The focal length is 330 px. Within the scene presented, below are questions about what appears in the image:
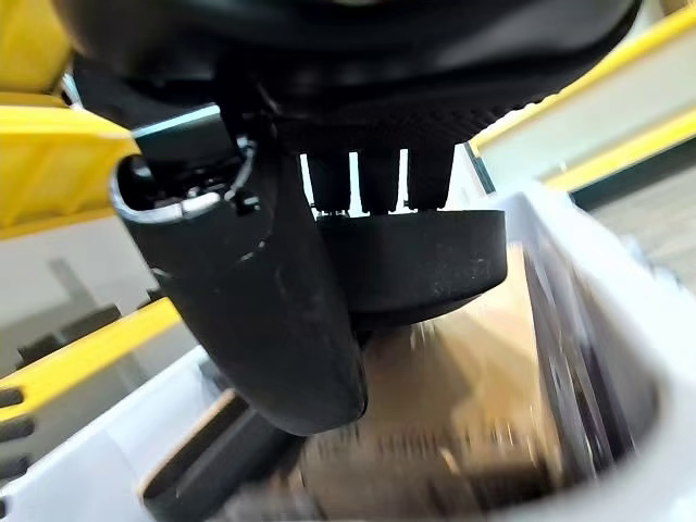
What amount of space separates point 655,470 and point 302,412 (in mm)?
80

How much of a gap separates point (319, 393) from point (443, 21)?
74mm

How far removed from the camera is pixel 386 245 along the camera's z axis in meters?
0.092

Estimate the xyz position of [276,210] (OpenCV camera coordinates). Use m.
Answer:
(-0.013, -0.011, 0.058)

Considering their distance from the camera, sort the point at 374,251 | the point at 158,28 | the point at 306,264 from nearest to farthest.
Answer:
the point at 158,28 < the point at 306,264 < the point at 374,251

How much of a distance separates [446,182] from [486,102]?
49 millimetres

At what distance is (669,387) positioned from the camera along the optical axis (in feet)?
0.270

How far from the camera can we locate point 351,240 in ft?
0.302

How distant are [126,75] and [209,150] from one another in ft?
0.048

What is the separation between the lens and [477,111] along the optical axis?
0.064 metres

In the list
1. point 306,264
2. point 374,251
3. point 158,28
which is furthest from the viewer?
point 374,251

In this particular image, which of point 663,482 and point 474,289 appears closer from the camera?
point 663,482

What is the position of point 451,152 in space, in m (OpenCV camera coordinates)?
(0.033, -0.037, 0.103)

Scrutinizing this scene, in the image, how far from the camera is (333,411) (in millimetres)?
84

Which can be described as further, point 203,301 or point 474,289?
point 474,289

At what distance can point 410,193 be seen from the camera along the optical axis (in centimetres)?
10.7

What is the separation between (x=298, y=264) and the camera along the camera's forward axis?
0.207ft

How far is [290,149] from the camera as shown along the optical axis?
0.067 m

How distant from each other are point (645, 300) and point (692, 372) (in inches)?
1.48

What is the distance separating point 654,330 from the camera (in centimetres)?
9.6

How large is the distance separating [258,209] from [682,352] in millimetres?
114

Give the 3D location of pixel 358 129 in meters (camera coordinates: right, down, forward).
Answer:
(0.002, -0.029, 0.068)

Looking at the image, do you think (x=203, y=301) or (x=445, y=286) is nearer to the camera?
(x=203, y=301)
